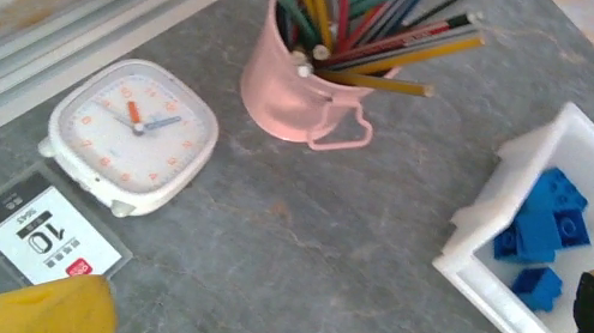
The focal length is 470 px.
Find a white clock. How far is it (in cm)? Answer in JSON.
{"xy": [131, 133], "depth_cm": 31.4}
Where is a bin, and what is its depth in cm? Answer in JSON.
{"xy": [580, 139], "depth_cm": 41.7}
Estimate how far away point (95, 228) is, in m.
0.309
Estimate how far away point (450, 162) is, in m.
0.439
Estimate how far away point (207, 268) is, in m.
0.333
